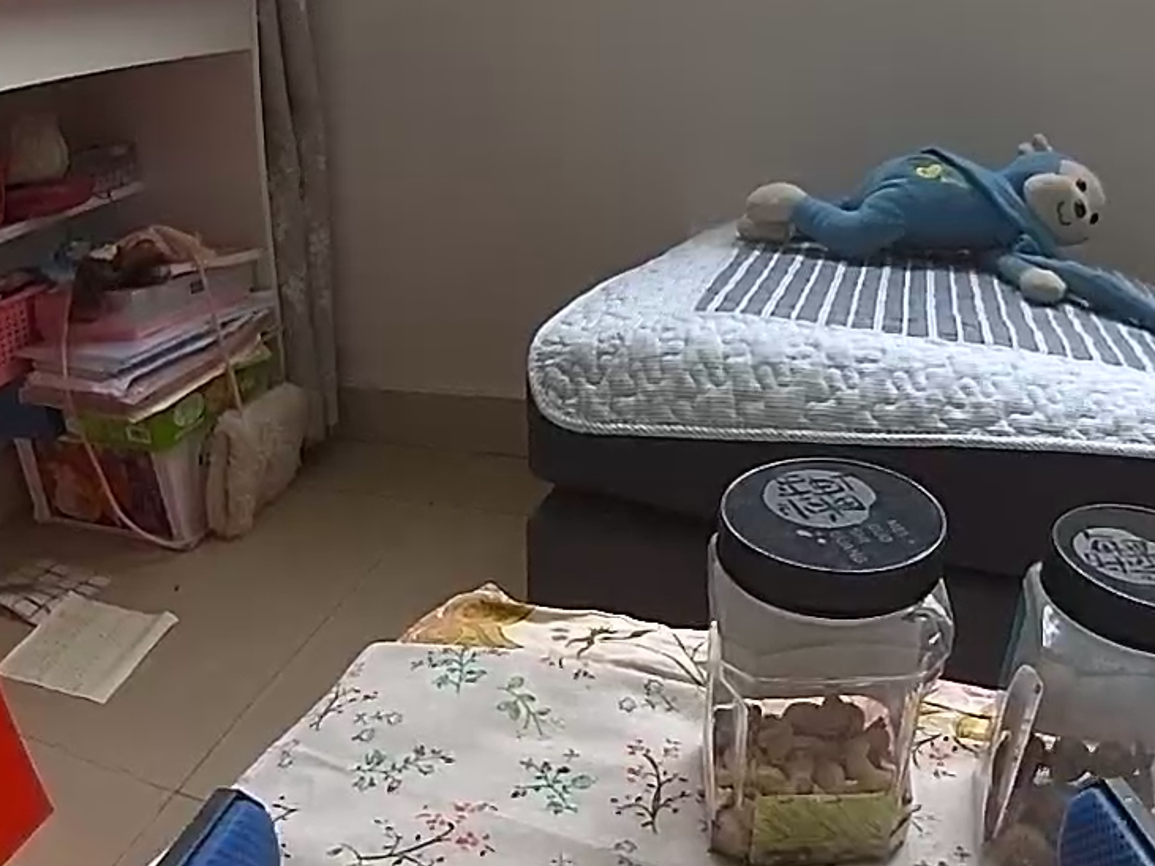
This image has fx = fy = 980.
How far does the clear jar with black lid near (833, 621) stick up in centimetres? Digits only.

15.9

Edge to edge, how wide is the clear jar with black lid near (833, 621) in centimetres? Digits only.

9.4

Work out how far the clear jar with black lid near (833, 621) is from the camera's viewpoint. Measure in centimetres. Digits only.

35.9

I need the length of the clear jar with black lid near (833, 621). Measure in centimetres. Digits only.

18.2

